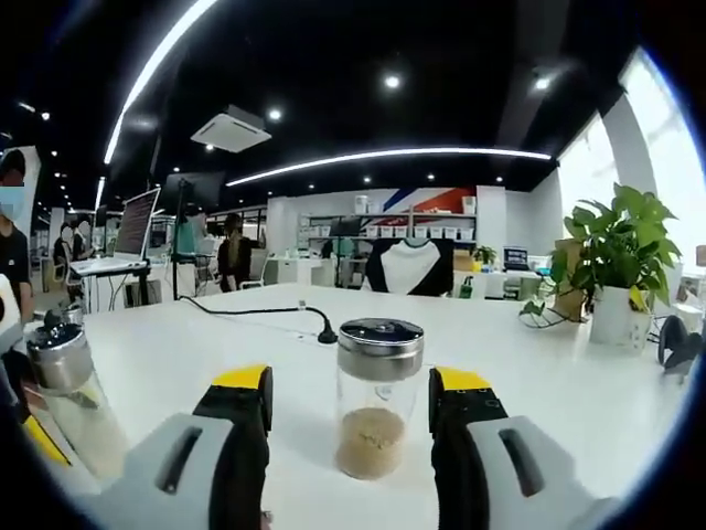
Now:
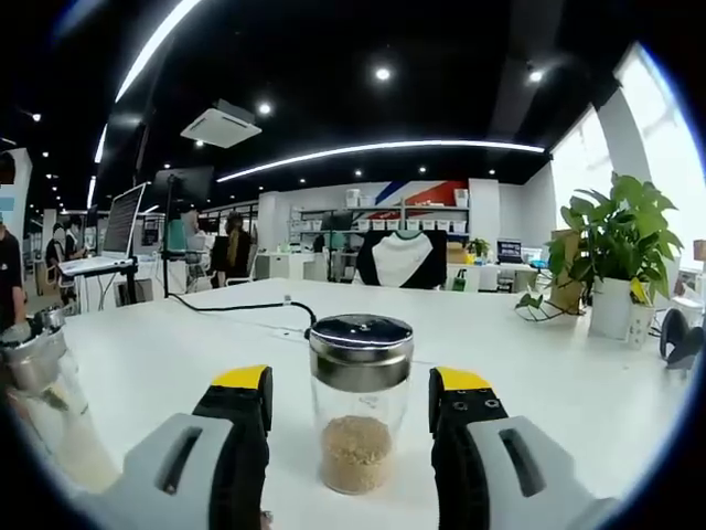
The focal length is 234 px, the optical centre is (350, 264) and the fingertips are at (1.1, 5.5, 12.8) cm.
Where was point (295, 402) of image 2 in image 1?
[309, 399]
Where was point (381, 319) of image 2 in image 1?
[396, 322]
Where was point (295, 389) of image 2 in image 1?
[309, 387]
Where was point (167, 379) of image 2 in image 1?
[186, 378]
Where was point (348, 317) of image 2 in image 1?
[366, 321]
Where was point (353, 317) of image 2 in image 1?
[370, 320]
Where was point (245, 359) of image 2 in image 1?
[256, 359]
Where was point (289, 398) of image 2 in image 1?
[302, 394]
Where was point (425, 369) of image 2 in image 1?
[427, 369]
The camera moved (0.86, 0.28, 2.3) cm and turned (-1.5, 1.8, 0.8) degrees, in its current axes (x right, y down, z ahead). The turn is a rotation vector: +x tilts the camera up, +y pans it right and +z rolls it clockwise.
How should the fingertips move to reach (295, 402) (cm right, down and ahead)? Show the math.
Match in image 1: (309, 399)
Lens distortion: too large to triangulate
Depth by eye ≈ 21.4 cm
Right of the camera ≈ -5.9 cm
Down from the camera ≈ 14.7 cm
From the fingertips = (right, down, depth) − fingertips = (-5.9, 14.7, 21.4) − (1.1, 5.5, 12.8) = (-7.0, 9.2, 8.6) cm
Would closing now pinch that exact spot? no
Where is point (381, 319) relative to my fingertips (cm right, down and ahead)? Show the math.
Match in image 1: (396, 322)
Lens distortion: small
Without the rotation = (396, 322) rotated by (1.5, -1.8, -0.8) degrees = (389, 315)
Disparity in x = 389 − 381 = 8 px, too small to triangulate
Depth by eye ≈ 13.5 cm
Right of the camera = (x − centre x) × depth / focal length = (381 − 350) × 13.5 / 234 = 1.8 cm
Down from the camera = (y − centre y) × depth / focal length = (319 − 264) × 13.5 / 234 = 3.2 cm
From the fingertips = (right, down, depth) − fingertips = (1.8, 3.2, 13.5) − (1.1, 5.5, 12.8) = (0.7, -2.3, 0.7) cm
Would closing now pinch that exact spot? no
